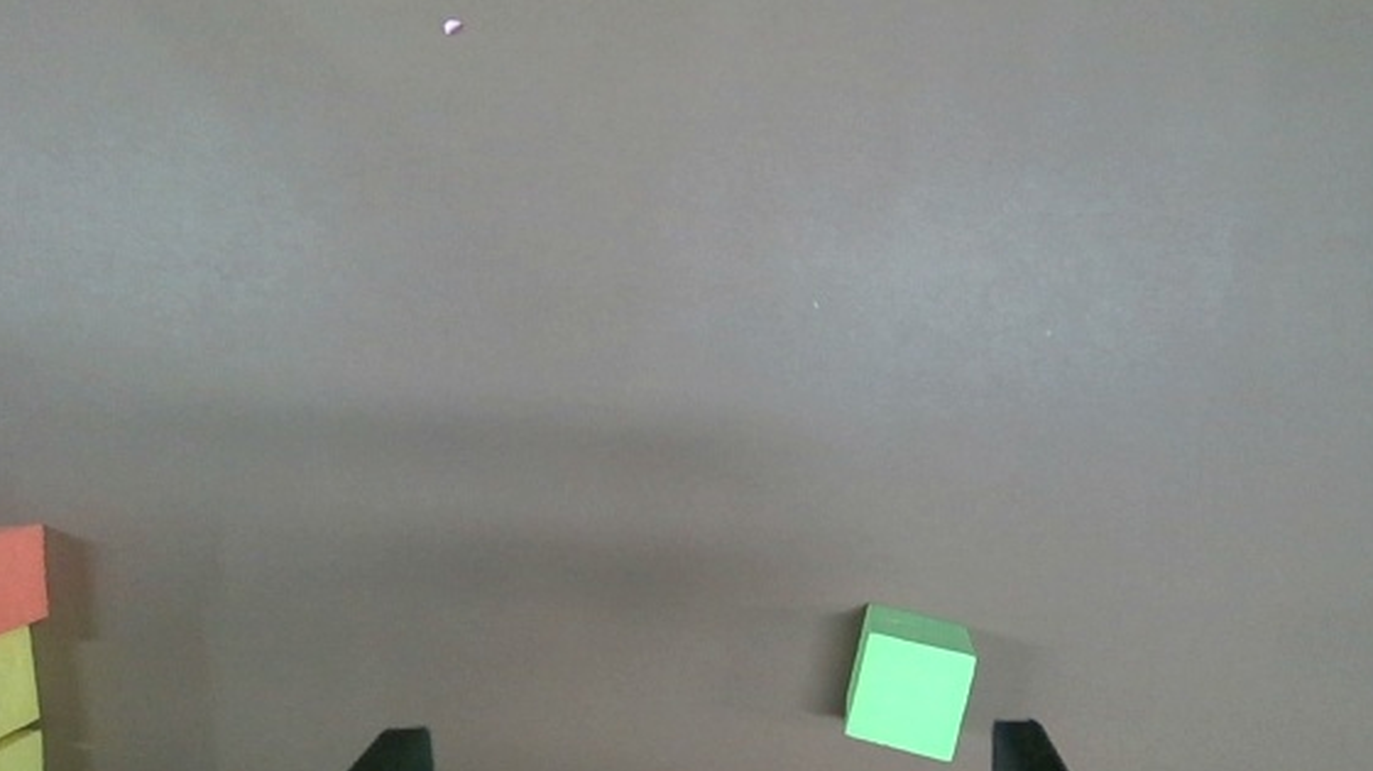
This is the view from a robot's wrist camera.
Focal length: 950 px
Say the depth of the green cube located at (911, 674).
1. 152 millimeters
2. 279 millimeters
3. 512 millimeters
3

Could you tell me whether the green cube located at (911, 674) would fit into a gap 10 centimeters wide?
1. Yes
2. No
1

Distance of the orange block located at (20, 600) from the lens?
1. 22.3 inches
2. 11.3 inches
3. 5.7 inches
1

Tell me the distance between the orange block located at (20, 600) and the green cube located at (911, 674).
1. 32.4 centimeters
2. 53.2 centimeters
2

